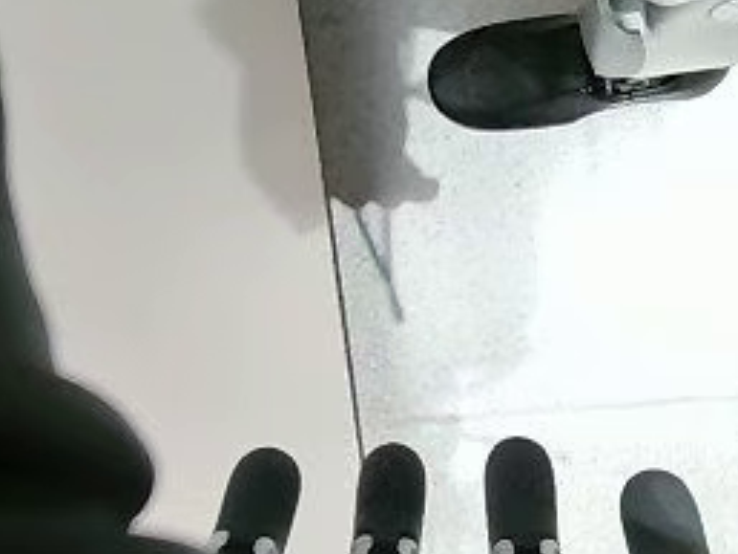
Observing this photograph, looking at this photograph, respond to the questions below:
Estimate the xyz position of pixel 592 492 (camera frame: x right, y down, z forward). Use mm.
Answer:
(148, 142, 579)

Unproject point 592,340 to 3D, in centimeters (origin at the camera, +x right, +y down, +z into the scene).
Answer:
(14.5, 4.2, 57.1)

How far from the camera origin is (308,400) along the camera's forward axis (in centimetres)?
44.8

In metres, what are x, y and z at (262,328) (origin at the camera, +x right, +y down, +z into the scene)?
(-0.046, 0.023, 0.393)

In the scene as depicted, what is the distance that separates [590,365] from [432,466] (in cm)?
12.2

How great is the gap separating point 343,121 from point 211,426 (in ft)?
0.95

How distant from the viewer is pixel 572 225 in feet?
1.85

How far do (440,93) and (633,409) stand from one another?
23.7 centimetres

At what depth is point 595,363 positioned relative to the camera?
1.876 ft

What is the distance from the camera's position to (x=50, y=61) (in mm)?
248

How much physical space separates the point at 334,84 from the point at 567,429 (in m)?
0.27

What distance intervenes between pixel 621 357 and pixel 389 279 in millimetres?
158

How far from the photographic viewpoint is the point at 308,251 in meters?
0.47

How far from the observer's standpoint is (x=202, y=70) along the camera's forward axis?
0.35m

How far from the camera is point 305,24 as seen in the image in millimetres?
567

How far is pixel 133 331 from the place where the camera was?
0.905ft

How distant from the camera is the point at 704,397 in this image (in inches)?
22.33
